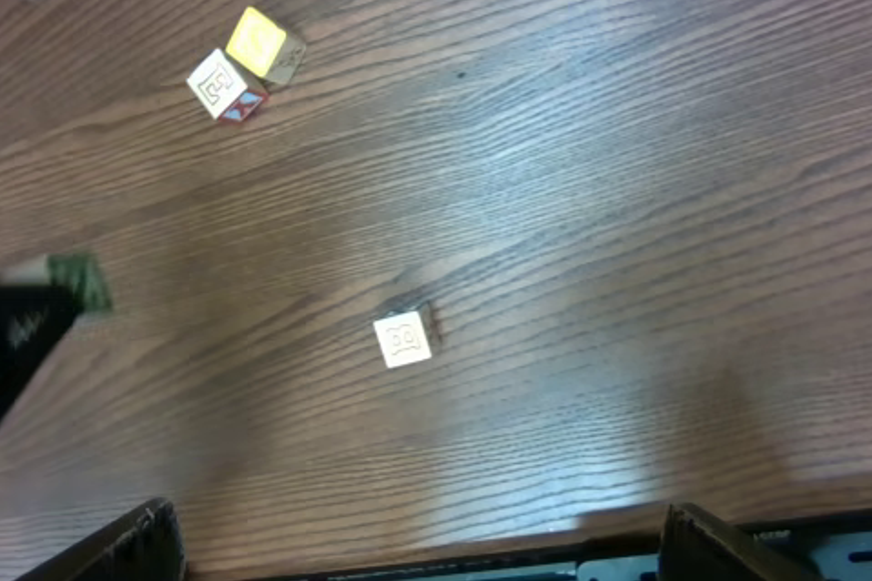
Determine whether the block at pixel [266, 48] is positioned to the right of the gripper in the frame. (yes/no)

No.

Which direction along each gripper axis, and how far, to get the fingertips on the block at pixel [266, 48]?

Left 0.089 m / up 0.071 m / forward 0.303 m.

